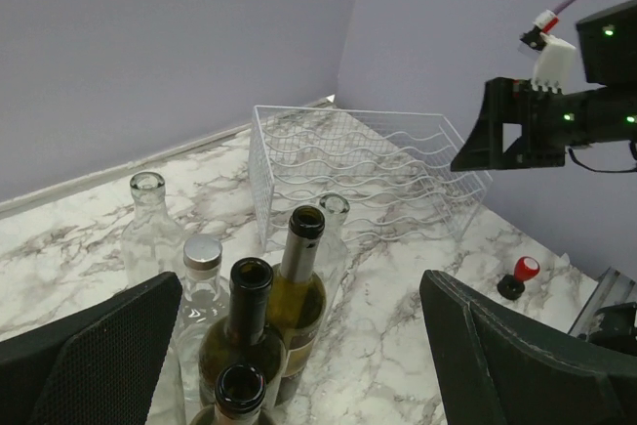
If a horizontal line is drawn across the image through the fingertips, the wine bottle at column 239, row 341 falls below it.
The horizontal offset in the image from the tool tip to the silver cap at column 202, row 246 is 94 millimeters to the left.
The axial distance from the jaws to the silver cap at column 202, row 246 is 143 millimeters.
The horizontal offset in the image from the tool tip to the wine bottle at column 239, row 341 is 54 millimeters to the left.
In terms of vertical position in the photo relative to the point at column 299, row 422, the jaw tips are further up.
